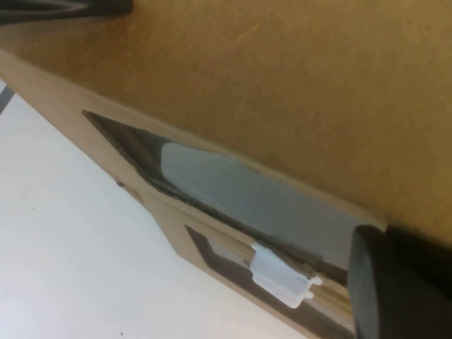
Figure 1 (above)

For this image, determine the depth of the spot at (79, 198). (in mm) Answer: Around 525 mm.
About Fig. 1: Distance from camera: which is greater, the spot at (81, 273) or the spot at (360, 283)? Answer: It's the spot at (81, 273).
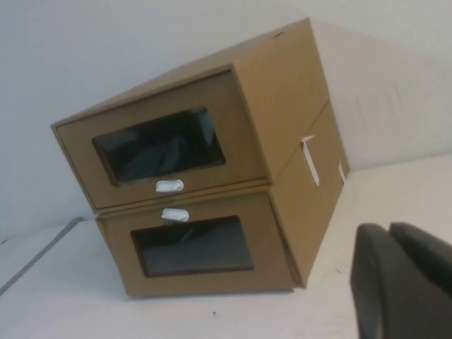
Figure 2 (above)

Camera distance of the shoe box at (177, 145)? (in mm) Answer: Close to 527 mm.
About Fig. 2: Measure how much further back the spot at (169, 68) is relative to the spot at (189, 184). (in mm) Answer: Close to 314 mm.
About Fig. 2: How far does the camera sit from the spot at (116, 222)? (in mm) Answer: Its depth is about 617 mm.
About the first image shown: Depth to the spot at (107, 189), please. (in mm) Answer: I'd estimate 520 mm.
